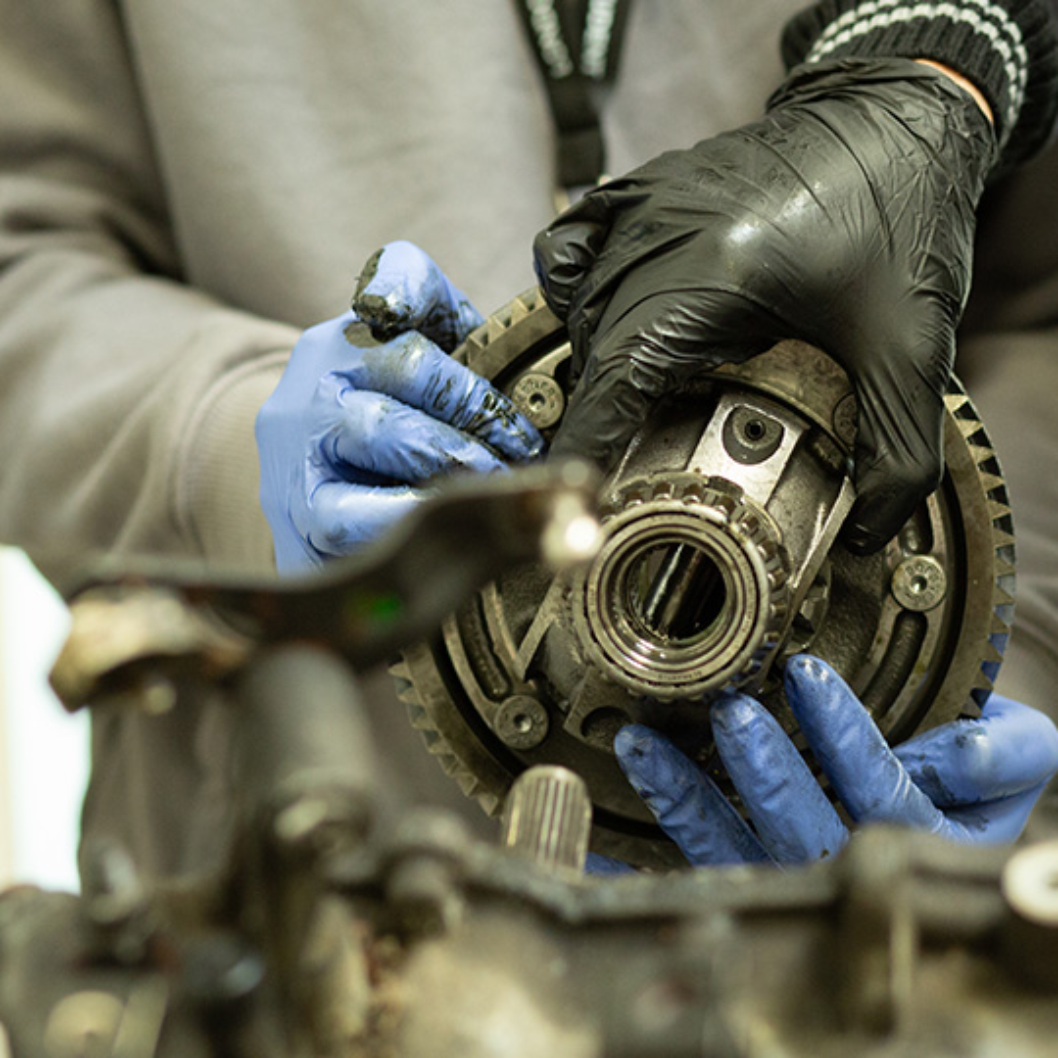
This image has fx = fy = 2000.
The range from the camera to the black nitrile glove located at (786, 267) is 60.7 centimetres.
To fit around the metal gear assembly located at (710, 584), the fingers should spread 19.6 centimetres.
